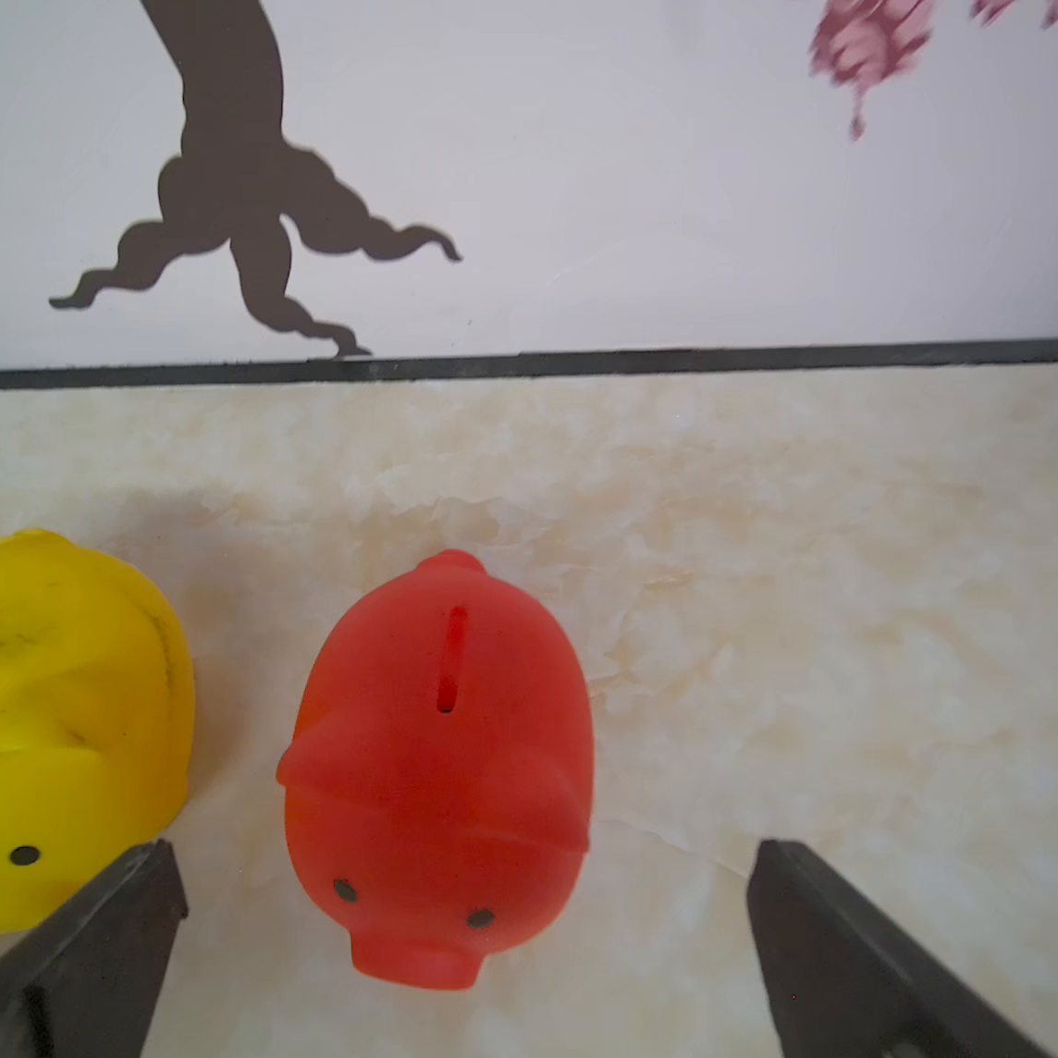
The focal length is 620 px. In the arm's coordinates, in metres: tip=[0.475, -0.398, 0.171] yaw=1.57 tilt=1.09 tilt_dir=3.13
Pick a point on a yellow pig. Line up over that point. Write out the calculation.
Yellow pig: pixel (14, 731)
Spot straight below the gripper: (449, 935)
Gap right in the picture: about -0.117 m
Gap up in the picture: about 0.043 m
Picture right, in the arm's axes = (cos(yaw), sin(yaw)) = (cos(1.57), sin(1.57)) = (0.001, 1.000)
Picture up, in the arm's axes = (-sin(yaw), cos(yaw)) = (-1.000, 0.001)
Move = gap right * picture right + gap up * picture up = -0.117 * (0.001, 1.000) + 0.043 * (-1.000, 0.001) = (-0.043, -0.117) m
Goal = tip + move = (0.475, -0.398) + (-0.043, -0.117) = (0.432, -0.515) m
Distance to move = sqrt((-0.043)^2 + (-0.117)^2) = 0.125 m
Lined up already (within 0.02 m)? 0.125 >= 0.02, so no
